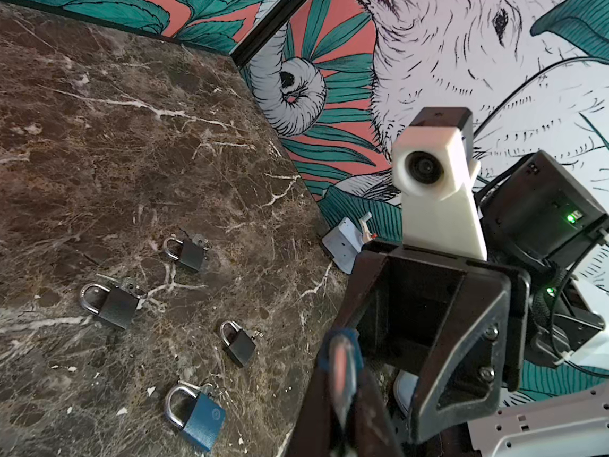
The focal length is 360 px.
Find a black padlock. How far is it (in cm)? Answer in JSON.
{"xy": [238, 348], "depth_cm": 42.3}
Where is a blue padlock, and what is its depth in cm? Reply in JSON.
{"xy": [203, 425], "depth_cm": 34.4}
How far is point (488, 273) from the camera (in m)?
0.194
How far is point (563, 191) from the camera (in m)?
0.240
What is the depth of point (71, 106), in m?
0.425
